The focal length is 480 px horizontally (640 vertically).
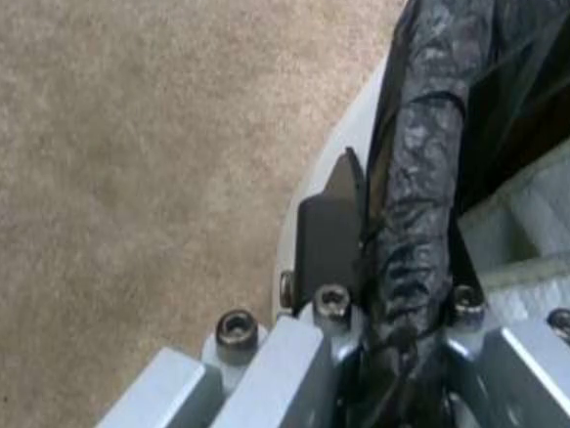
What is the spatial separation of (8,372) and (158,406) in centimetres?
33.8

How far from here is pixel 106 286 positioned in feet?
1.263

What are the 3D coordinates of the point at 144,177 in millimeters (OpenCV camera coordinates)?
(-119, -24, 415)

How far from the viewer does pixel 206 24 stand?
1.538 ft

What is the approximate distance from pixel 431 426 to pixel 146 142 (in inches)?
14.65

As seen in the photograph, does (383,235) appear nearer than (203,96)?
Yes

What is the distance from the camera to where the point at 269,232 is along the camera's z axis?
1.380ft

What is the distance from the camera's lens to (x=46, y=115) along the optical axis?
415mm

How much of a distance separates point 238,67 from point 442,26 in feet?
1.208

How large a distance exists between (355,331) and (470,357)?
0.023 metres

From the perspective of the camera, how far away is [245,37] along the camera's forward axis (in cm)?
47.2

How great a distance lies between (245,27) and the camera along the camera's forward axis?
47.5 cm

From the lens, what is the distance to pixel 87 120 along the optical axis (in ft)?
1.379

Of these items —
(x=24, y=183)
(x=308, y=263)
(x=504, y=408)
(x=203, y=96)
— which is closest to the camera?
(x=504, y=408)

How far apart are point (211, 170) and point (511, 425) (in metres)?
0.365

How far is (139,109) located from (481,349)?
1.278ft

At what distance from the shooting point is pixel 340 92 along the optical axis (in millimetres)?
474

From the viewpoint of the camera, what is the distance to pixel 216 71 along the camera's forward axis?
455 mm

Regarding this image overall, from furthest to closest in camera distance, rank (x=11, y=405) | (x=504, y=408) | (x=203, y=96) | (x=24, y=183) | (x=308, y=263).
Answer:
1. (x=203, y=96)
2. (x=24, y=183)
3. (x=11, y=405)
4. (x=308, y=263)
5. (x=504, y=408)

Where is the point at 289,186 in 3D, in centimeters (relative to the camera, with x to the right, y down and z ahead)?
(0.5, -1.9, 43.5)

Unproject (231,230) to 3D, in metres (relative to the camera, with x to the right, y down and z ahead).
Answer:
(-0.045, 0.010, 0.415)

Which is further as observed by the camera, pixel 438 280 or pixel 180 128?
pixel 180 128

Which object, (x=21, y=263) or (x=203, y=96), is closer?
(x=21, y=263)
